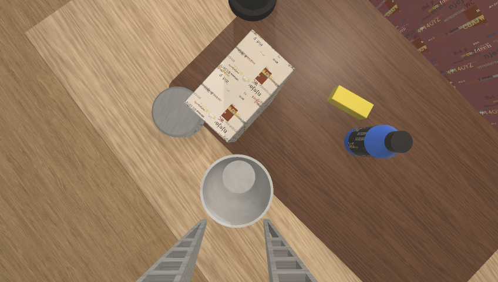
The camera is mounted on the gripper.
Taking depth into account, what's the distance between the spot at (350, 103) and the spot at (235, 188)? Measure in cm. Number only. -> 25.3
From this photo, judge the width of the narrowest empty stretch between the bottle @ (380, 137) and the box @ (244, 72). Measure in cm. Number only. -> 15.0
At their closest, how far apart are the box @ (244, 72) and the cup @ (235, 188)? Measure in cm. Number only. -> 1.6
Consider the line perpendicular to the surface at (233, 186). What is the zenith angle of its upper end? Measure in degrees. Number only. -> 0
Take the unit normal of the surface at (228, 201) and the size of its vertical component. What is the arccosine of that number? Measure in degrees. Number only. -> 81
